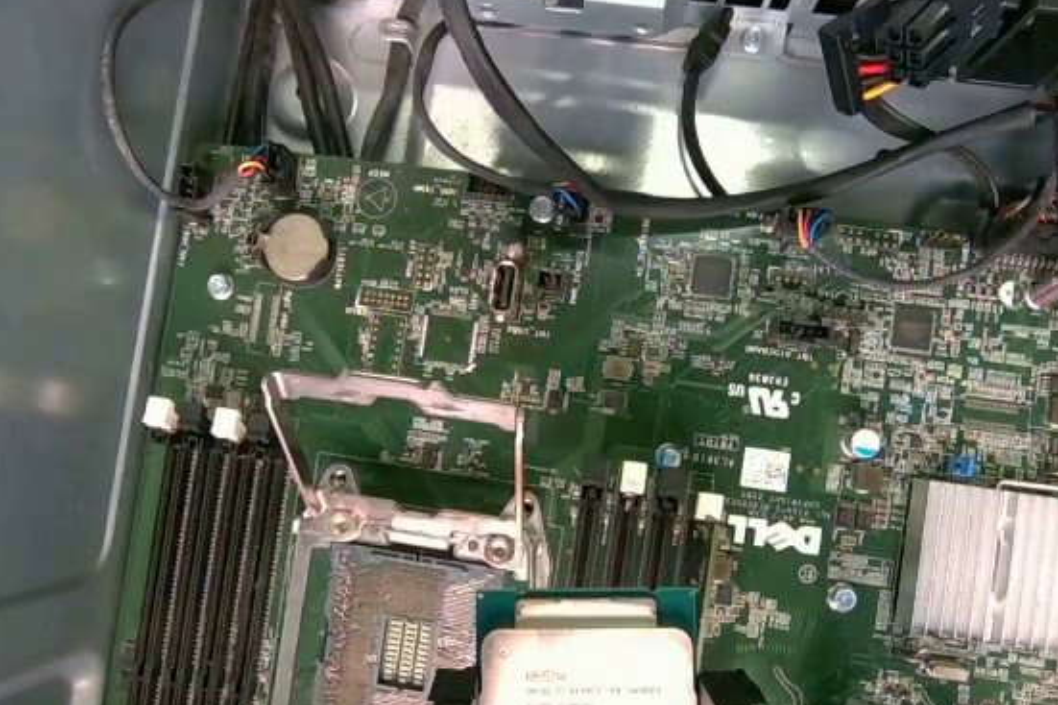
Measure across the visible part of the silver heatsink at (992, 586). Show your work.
Actual span ~ 4.2 cm
Endpoints: (985, 644), (1005, 488)
Span in pixels = sqrt((1005 - 985)**2 + (644 - 488)**2) = 157 px
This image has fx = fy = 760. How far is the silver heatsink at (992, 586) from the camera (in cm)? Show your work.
Depth = focal length * actual span / span in pixels = 760 * 4.2 / 157 = 20.3 cm
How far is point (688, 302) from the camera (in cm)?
22.1
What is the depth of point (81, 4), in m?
0.184
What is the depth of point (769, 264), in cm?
22.0
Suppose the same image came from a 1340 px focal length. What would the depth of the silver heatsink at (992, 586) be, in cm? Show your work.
Depth = focal length * actual span / span in pixels = 1340 * 4.2 / 157 = 35.8 cm
